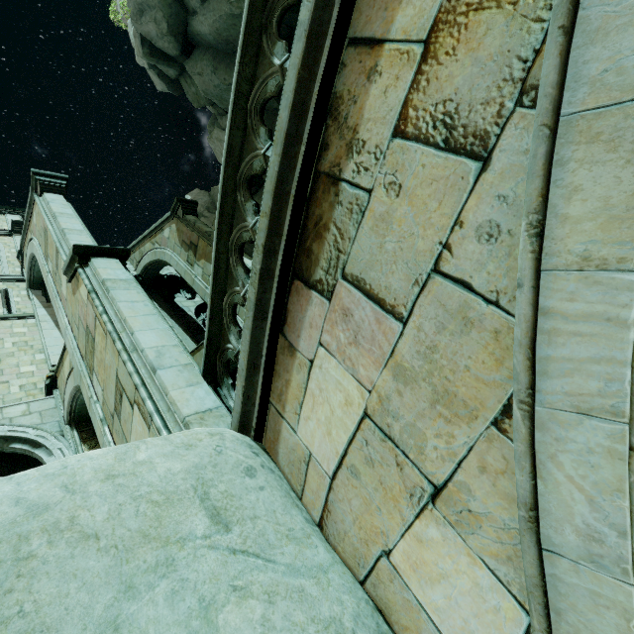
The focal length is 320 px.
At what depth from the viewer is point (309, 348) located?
2.56 metres

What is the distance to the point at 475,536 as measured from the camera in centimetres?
175

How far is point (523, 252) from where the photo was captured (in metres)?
1.34

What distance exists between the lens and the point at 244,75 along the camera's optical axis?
3137 mm

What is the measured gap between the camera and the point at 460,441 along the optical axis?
1.77 m

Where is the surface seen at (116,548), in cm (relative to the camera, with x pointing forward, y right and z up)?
(172, -109, -126)

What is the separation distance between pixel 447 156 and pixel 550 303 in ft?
3.05

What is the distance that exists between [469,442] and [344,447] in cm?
94

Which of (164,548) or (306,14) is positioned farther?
(306,14)

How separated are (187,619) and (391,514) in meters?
1.29

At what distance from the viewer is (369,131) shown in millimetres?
2025

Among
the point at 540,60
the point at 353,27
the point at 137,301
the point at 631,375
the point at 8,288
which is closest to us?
the point at 631,375

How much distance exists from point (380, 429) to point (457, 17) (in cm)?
236

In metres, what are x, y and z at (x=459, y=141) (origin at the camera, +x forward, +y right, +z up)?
(1.65, 0.74, 0.92)

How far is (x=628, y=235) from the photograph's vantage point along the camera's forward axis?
3.81ft

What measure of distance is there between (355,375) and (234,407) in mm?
1432

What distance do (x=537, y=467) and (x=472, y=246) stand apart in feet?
3.54

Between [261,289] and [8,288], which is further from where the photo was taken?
[8,288]

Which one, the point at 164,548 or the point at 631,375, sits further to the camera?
the point at 164,548

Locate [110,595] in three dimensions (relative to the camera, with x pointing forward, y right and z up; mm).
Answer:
(1560, -1016, -1372)

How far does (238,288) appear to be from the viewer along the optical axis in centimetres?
357

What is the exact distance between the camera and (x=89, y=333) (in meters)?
5.79

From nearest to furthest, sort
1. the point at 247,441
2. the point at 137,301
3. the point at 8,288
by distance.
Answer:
the point at 247,441 → the point at 137,301 → the point at 8,288
